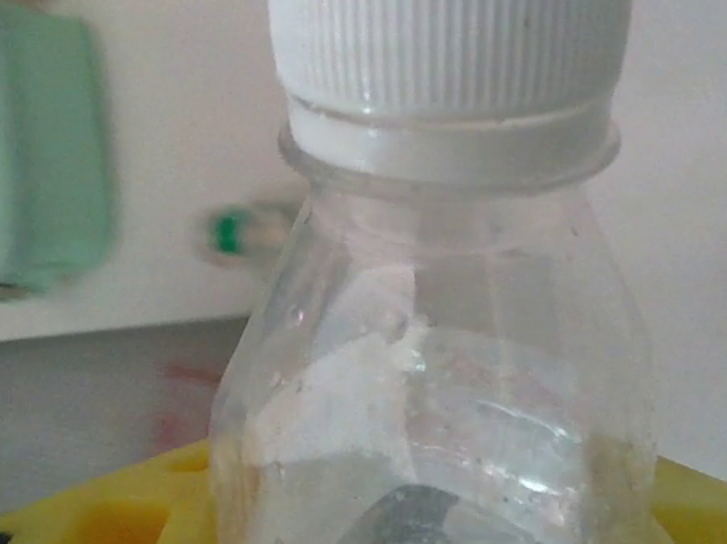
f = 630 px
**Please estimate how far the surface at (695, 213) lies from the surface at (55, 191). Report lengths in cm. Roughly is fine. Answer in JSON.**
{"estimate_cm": 47}

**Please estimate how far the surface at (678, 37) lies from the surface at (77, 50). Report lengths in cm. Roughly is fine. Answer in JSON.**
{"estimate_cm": 48}

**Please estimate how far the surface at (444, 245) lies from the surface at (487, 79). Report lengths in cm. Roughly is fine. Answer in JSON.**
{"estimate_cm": 2}

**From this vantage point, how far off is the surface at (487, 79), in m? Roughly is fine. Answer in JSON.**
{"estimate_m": 0.07}

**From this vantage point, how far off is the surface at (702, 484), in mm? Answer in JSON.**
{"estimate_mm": 75}

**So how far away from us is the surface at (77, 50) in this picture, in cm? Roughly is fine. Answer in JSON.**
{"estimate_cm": 54}

